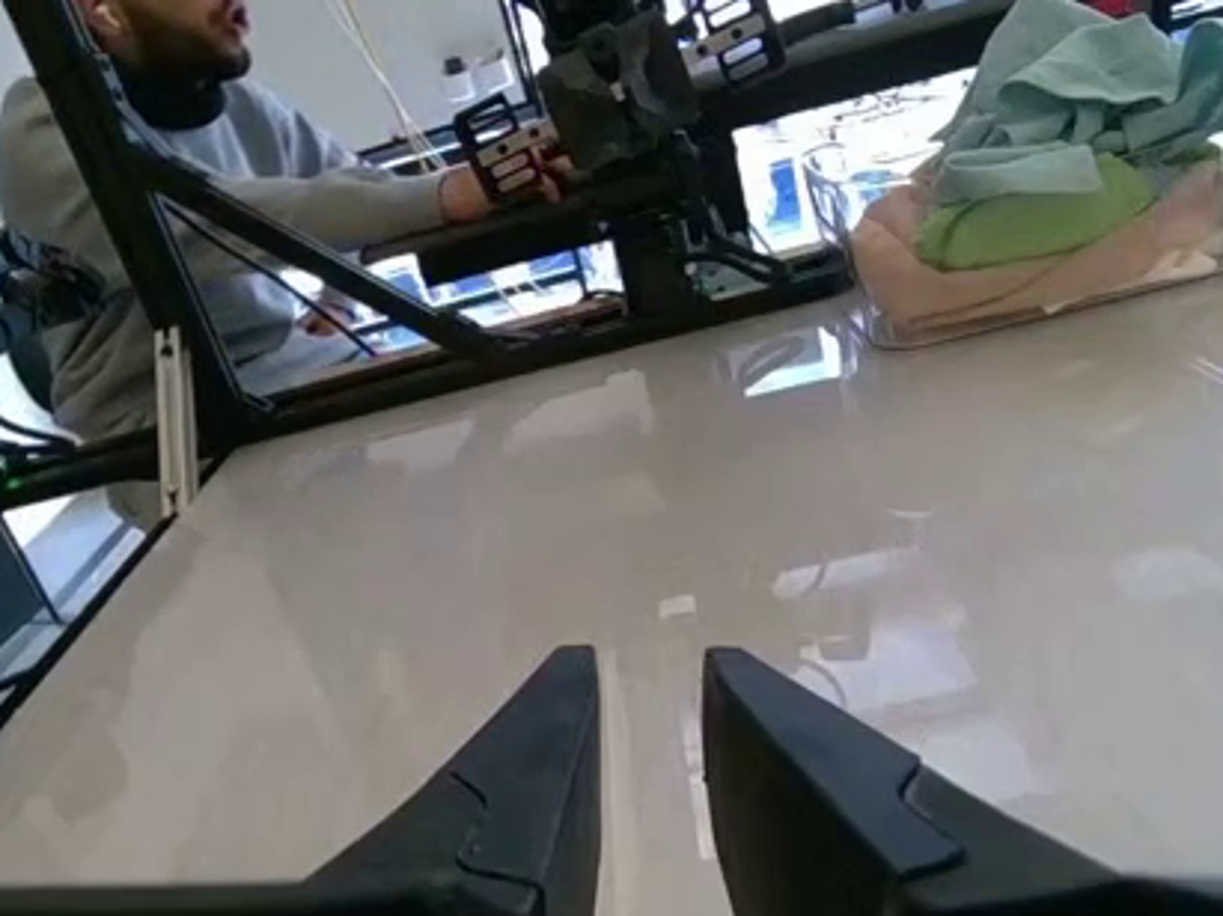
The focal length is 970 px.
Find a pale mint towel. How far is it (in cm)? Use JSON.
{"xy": [1090, 84], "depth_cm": 56.0}
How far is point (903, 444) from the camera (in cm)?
48.0
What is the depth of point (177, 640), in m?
0.508
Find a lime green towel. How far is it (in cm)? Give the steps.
Pixel: (1010, 230)
Edges: (921, 256), (1151, 182)
Apparent size = sqrt((1151 - 921)^2 + (256 - 182)^2) = 242 px
Real size: about 13.2 cm
Depth = focal length * real size / apparent size = 970 * 13.2 / 242 = 52.9 cm
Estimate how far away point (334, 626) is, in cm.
47.5
